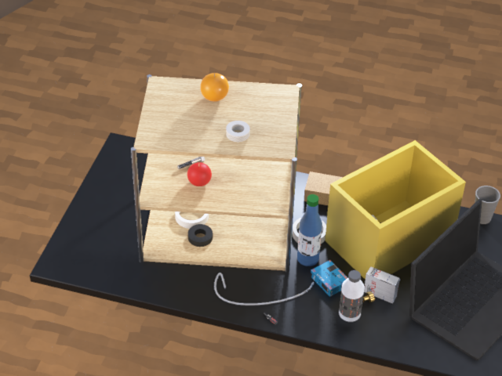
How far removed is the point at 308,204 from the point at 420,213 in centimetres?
29.3

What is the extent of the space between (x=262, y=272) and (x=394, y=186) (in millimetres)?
451

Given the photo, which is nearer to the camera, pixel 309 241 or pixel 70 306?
pixel 309 241

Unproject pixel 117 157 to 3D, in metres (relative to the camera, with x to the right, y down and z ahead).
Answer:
(-0.398, -0.092, 3.356)

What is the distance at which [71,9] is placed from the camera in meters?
5.05

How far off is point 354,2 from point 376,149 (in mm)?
985

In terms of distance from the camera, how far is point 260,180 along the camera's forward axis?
117.76 inches

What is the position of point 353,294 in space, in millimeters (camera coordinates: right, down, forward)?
(259, 271, 2854)

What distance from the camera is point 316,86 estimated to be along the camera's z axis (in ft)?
15.42

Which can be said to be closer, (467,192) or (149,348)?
(149,348)

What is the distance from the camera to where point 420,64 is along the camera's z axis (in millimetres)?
4820

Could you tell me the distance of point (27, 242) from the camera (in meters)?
4.04

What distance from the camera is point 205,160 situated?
119.72 inches

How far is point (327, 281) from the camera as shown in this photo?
9.800 feet

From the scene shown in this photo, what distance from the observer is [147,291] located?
2.99 metres

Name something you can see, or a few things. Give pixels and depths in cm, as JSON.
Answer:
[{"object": "laptop", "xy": [459, 288], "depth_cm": 299.9}]

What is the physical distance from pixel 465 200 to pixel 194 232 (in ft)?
4.89

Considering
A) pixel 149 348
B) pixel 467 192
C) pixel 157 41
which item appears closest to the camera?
pixel 149 348
